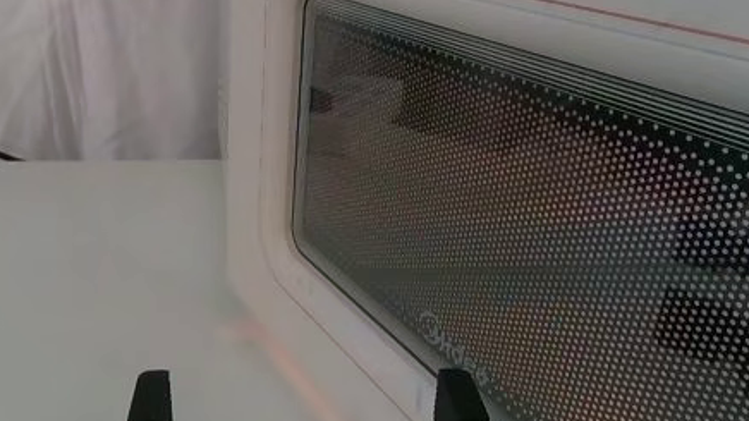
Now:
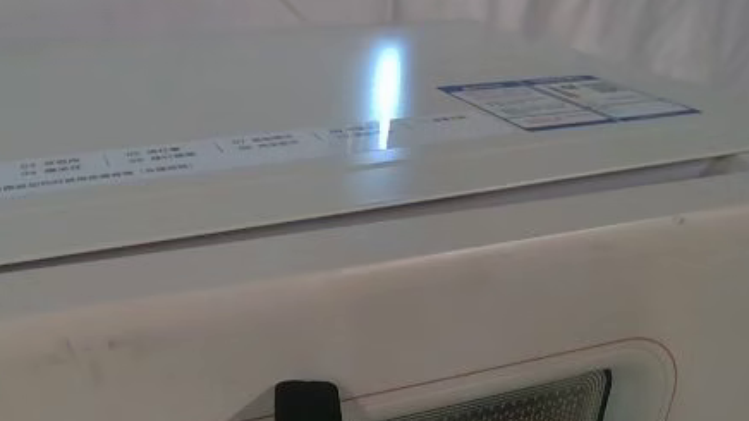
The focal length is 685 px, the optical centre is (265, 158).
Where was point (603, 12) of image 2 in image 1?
out of view
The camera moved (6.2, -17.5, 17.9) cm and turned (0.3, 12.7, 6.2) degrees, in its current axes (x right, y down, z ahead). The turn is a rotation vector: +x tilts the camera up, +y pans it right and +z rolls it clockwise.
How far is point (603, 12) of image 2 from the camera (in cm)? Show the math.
Same point in image 1: out of view, so can't triangulate
Depth by eye: about 60.3 cm
